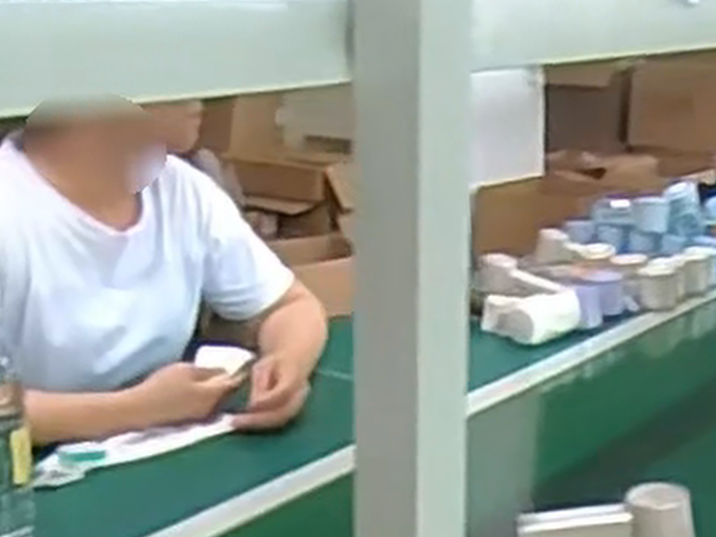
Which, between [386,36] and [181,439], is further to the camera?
[181,439]

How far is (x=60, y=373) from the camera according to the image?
1.42 meters

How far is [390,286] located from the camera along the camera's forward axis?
0.59 m

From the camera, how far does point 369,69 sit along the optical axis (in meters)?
0.57

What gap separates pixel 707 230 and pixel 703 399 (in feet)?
1.20

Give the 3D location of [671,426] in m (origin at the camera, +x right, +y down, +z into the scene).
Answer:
(0.440, 0.222, 1.771)

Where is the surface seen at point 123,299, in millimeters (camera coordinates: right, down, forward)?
(-270, 36, 1482)

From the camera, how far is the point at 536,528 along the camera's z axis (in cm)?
106.1

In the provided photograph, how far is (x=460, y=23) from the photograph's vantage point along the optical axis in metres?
0.57

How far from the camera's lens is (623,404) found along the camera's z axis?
5.687 ft

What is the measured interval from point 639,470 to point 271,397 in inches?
24.20

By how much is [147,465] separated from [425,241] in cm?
74.0

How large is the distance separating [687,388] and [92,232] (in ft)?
2.85

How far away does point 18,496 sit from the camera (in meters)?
1.06

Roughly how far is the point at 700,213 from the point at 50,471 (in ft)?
4.05

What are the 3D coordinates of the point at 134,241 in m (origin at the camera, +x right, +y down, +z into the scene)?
(-0.258, -0.031, 1.489)

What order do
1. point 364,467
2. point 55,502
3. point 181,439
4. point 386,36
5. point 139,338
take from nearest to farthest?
point 386,36
point 364,467
point 55,502
point 181,439
point 139,338

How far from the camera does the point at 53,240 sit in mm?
1403

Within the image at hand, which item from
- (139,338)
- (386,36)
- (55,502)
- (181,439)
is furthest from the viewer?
(139,338)

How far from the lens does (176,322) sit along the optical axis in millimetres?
1540

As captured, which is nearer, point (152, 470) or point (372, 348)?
point (372, 348)

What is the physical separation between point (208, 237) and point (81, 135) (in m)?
0.22

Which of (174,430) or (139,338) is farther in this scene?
(139,338)
